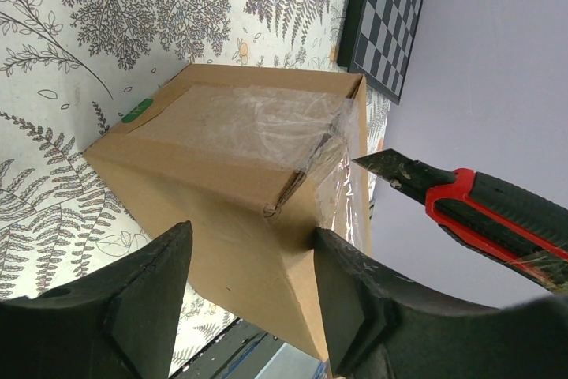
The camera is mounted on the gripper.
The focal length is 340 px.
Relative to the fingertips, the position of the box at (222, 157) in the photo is higher.
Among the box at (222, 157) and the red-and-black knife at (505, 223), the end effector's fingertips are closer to the box.
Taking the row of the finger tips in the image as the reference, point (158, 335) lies below it.
